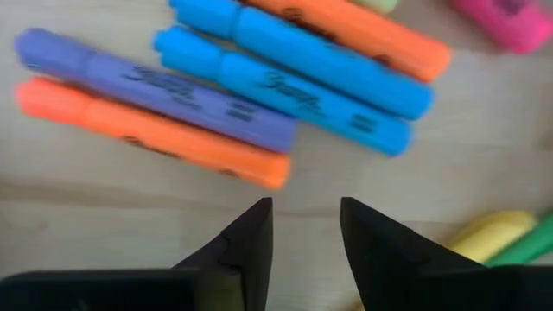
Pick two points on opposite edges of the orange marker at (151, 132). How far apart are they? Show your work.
Real span ≈ 1.6 cm
Edges: (147, 148), (157, 114)
Apparent span = √((157 - 147)² + (148 - 114)²) = 35 px
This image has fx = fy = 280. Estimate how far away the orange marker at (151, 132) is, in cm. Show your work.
Distance = focal length × real span / apparent span = 280 × 1.6 / 35 = 12.8 cm
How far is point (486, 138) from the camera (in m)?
0.15
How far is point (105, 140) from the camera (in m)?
0.14
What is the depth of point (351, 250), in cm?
9.4
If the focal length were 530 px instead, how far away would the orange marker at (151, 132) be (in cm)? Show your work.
Distance = focal length × real span / apparent span = 530 × 1.6 / 35 = 24.2 cm
